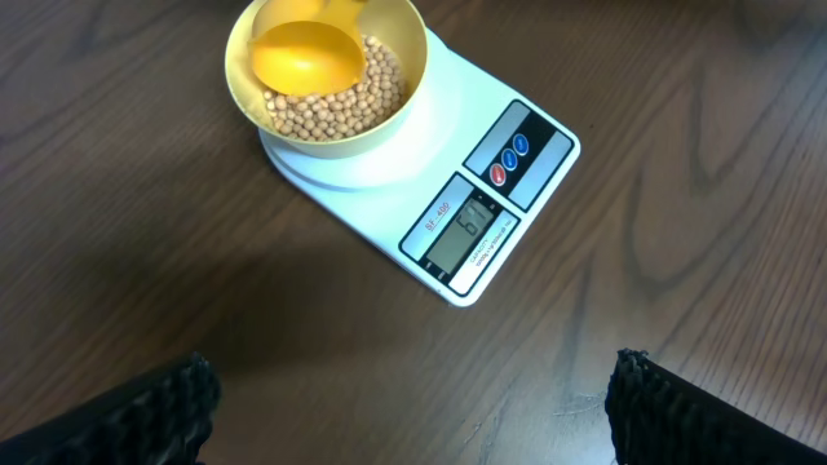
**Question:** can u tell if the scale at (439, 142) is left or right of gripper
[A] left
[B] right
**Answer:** B

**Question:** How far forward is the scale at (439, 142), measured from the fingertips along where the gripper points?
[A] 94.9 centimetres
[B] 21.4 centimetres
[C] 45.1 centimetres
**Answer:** B

